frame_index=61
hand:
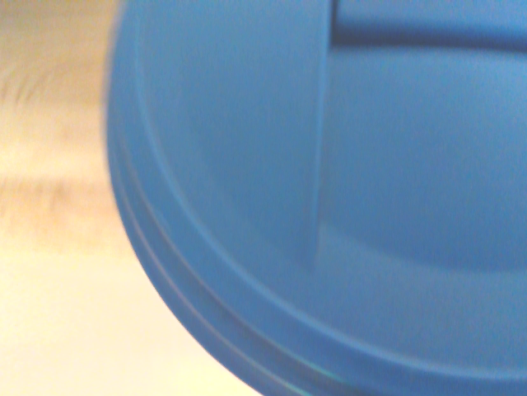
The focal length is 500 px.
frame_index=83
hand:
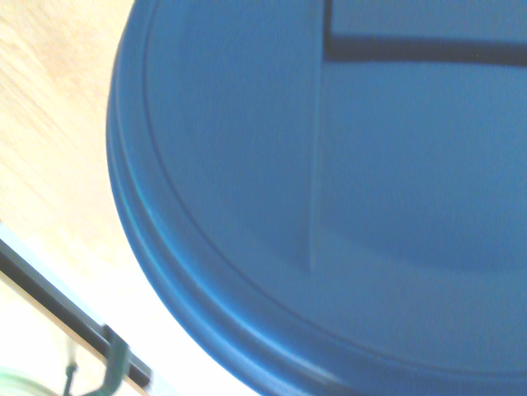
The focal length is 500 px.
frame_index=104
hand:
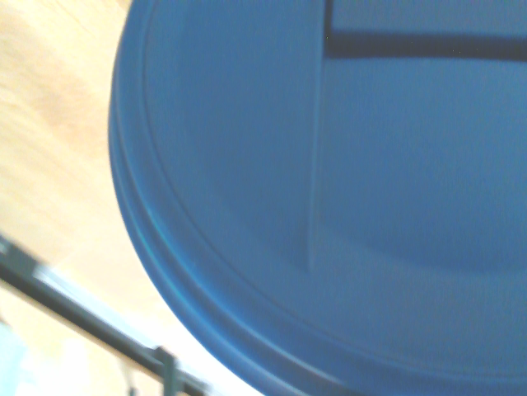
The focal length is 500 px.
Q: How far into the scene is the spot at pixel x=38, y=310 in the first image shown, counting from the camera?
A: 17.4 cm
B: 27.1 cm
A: B
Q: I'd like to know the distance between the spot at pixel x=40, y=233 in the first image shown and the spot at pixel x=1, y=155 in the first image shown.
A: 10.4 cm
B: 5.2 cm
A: B
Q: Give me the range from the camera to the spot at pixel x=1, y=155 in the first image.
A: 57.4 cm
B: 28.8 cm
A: B
